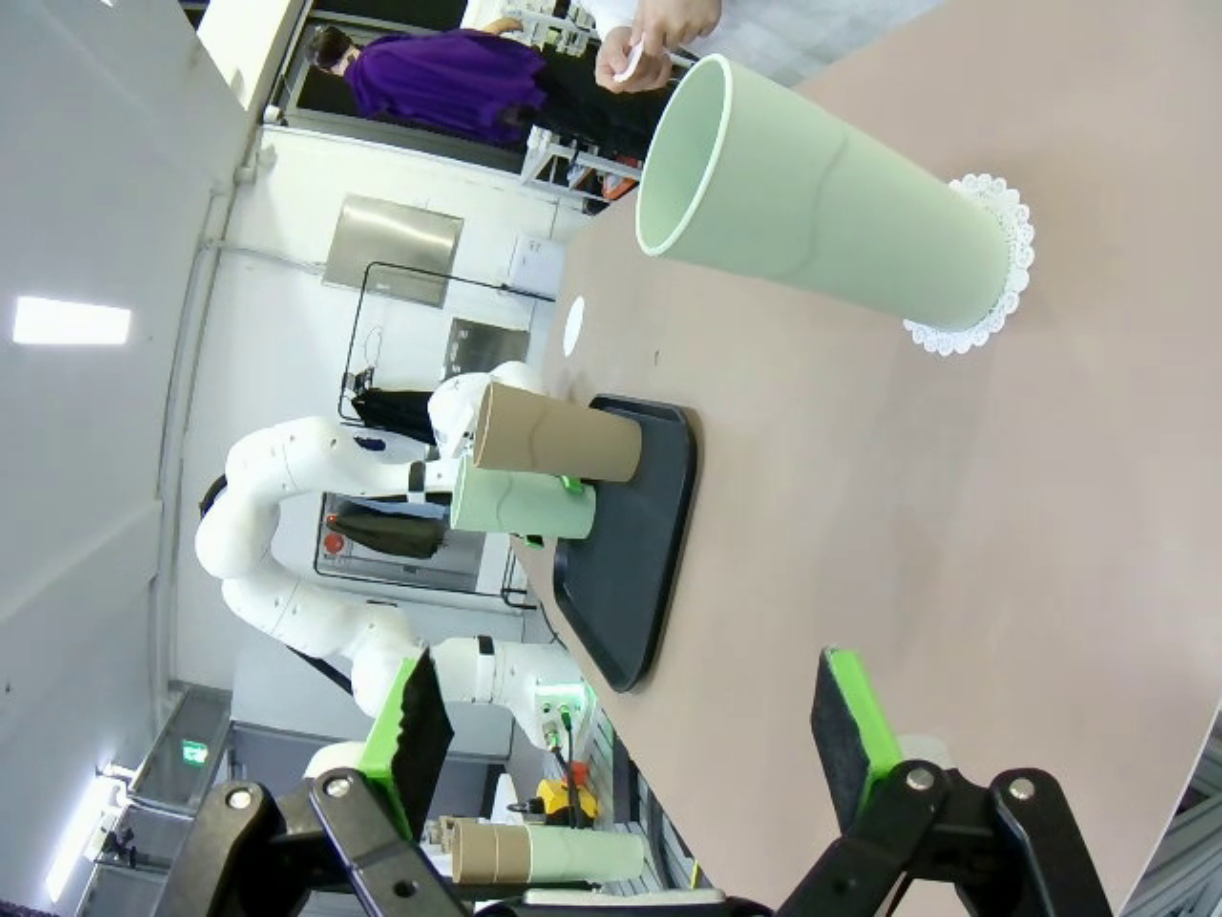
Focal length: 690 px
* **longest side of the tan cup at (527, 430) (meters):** 0.16
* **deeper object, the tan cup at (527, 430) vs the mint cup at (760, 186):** tan cup
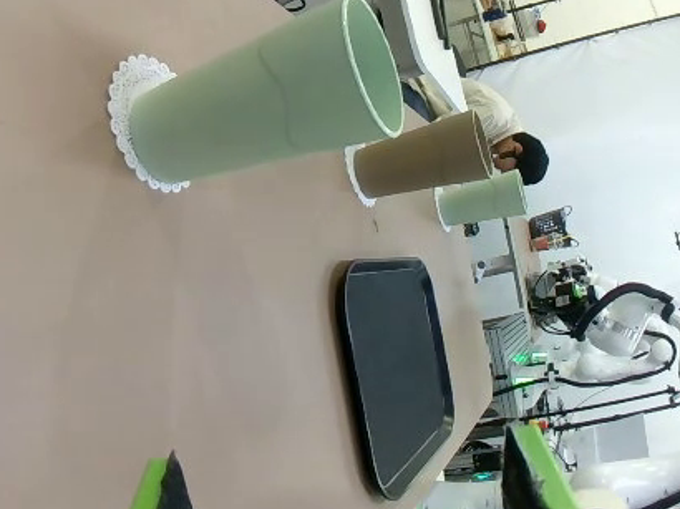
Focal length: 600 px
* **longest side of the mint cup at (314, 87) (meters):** 0.17
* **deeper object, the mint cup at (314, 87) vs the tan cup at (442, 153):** tan cup
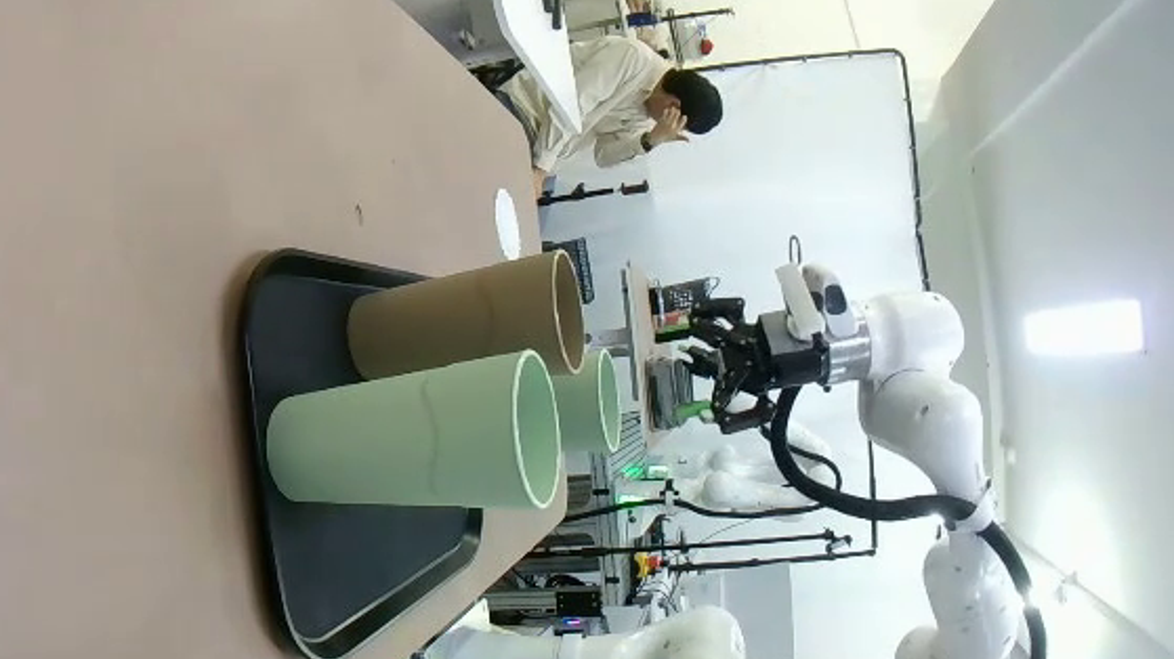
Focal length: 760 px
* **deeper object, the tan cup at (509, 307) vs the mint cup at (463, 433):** tan cup
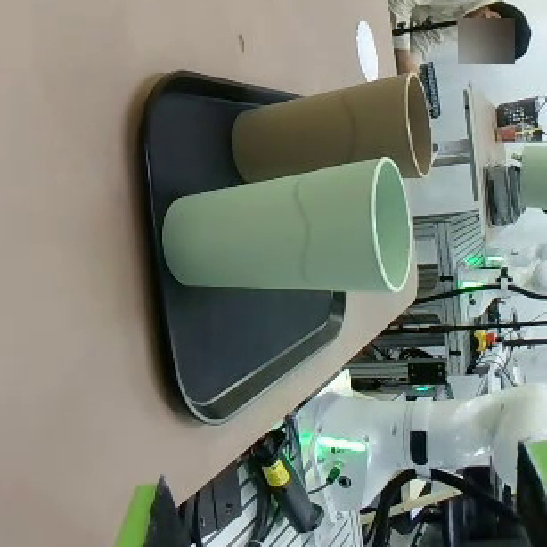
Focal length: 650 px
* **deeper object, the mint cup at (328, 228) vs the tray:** tray
